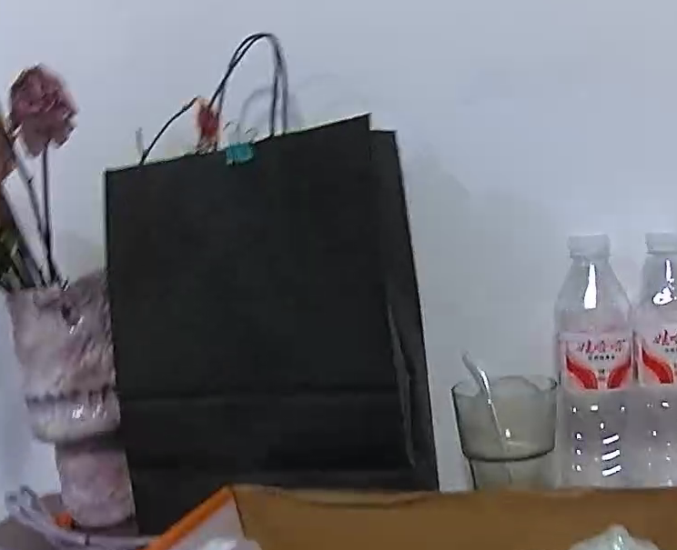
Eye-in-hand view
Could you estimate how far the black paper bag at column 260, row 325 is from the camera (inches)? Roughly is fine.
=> I'd say 21 in.
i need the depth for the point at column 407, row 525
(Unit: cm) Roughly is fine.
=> About 43 cm.
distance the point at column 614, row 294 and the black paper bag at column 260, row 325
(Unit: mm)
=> About 280 mm apart.
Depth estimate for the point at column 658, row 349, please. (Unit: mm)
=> Roughly 478 mm.
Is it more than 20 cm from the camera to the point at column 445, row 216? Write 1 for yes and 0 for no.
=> 1
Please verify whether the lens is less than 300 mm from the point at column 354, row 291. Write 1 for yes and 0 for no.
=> 0
